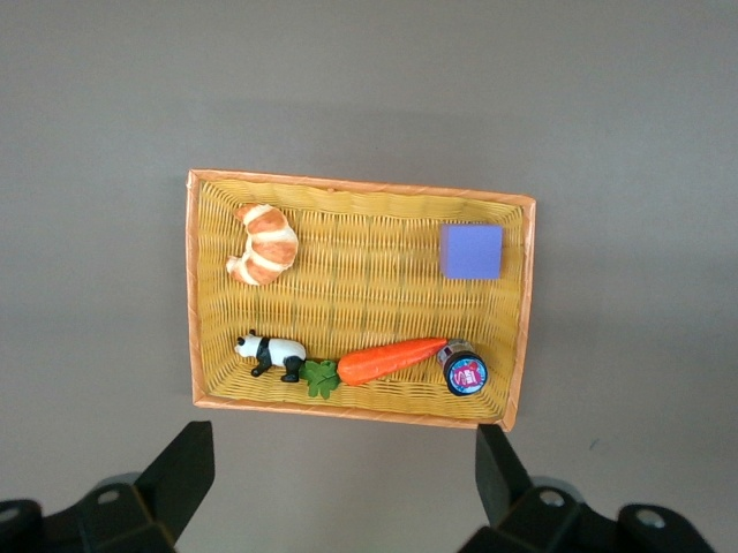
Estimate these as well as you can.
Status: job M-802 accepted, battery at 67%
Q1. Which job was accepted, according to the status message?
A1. M-802

Q2. Estimate depth: the orange-yellow tray at (358, 409). Use millimeters. Format: JSON
A2. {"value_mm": 544}

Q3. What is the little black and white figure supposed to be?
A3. A toy panda

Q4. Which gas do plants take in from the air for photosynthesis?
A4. Carbon dioxide

Q5. Judging from the image, how far is the spot at pixel (637, 188) from the orange-yellow tray at (358, 409)? Use millimeters. Format: JSON
A5. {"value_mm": 445}

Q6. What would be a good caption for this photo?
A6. A woven basket holding a handful of assorted items waits in front of a black gripper.

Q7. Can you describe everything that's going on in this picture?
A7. A rectangular yellow woven basket sits on a plain grey surface, seen from above. Inside it are a croissant, a purple-blue block, a toy panda, a carrot with a green top, and a small dark jar with a blue and pink lid. Two black gripper fingers reach in from the bottom of the view.

